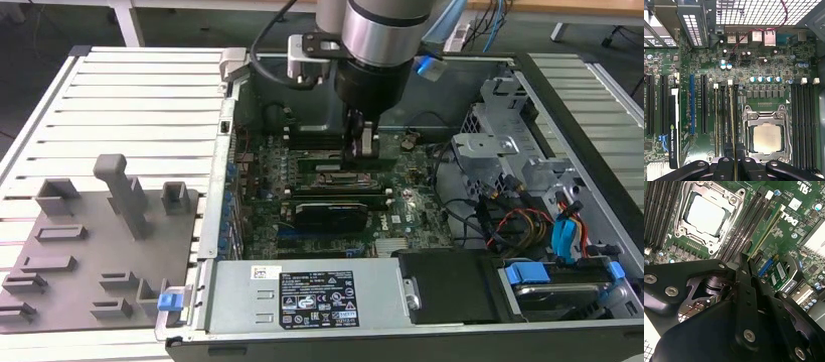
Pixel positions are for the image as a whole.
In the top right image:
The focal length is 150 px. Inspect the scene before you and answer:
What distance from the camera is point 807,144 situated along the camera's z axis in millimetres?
242

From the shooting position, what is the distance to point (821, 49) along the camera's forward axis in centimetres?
24.4

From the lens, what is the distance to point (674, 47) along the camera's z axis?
22.6cm

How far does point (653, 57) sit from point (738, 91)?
143 mm

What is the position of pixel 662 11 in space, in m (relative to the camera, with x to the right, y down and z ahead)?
(-0.065, -0.072, 0.130)

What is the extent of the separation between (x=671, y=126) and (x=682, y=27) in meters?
0.110

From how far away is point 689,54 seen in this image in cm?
20.9

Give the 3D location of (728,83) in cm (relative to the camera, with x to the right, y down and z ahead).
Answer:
(-0.9, -1.0, 21.8)

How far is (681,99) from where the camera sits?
0.525 ft

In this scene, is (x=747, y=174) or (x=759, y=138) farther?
(x=759, y=138)

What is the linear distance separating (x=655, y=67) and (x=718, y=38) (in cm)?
10.7

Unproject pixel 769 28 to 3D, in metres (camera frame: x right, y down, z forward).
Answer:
(0.050, -0.087, 0.216)

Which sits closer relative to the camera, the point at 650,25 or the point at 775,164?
the point at 775,164

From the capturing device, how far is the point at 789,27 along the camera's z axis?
0.717 ft

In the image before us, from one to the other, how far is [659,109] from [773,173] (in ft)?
0.607

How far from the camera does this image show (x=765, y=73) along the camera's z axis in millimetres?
245

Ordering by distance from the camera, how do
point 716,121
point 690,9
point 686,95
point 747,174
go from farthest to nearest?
point 716,121 > point 686,95 > point 690,9 > point 747,174

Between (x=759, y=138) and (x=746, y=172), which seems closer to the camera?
(x=746, y=172)

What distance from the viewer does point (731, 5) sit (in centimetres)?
16.0

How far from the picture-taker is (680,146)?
0.156 metres

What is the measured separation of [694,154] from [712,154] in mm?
27

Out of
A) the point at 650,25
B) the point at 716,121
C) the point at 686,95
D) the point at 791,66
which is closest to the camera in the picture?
the point at 650,25

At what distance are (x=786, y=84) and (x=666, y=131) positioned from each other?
20.1 centimetres
